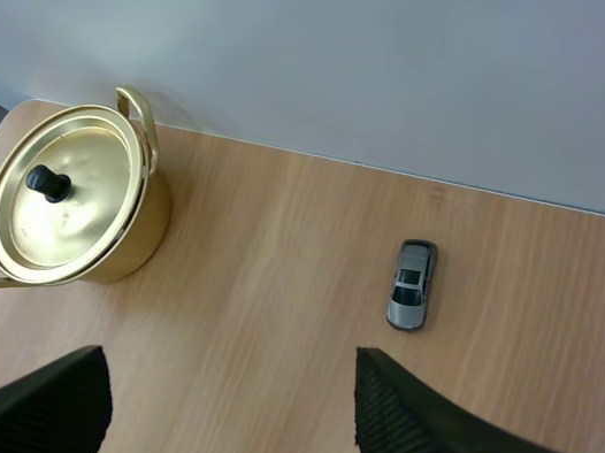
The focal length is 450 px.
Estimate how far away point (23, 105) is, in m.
0.579
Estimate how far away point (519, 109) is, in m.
0.228
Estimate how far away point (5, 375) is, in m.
0.443
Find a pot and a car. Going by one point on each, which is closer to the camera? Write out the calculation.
Pot: at (78, 204), depth ≈ 37.3 cm
Car: at (406, 311), depth ≈ 31.0 cm
Comparison: 31.0 < 37.3
Closer: car
